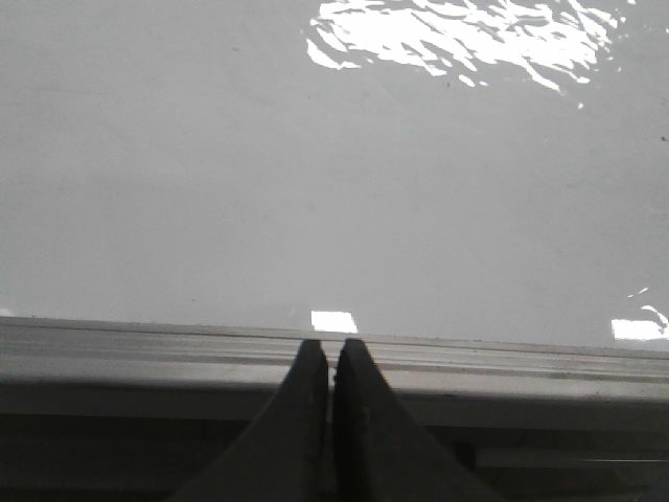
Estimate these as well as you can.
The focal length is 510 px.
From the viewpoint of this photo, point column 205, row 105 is 17 centimetres away.
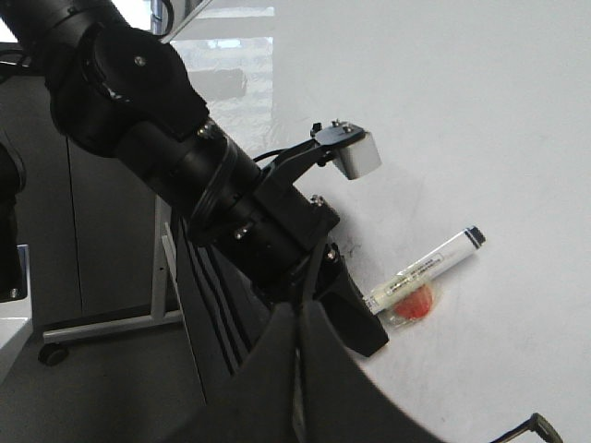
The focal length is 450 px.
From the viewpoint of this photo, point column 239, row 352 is 55 centimetres away.
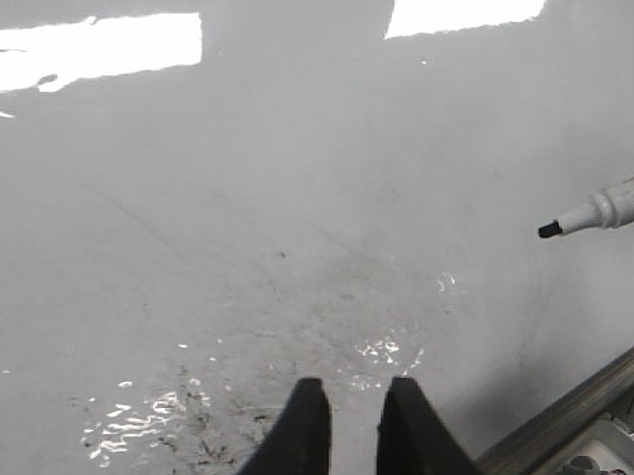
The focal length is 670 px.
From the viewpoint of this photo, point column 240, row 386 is 27 centimetres away.
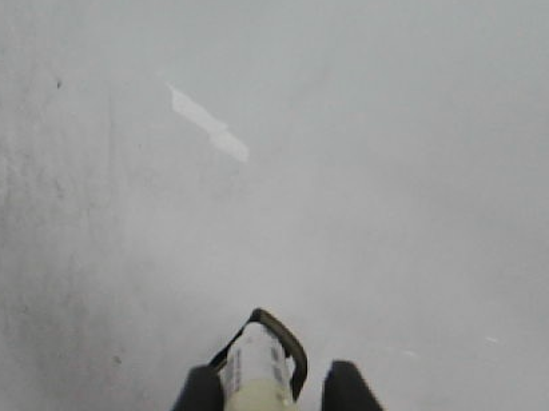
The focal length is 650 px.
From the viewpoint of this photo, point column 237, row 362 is 15 centimetres away.
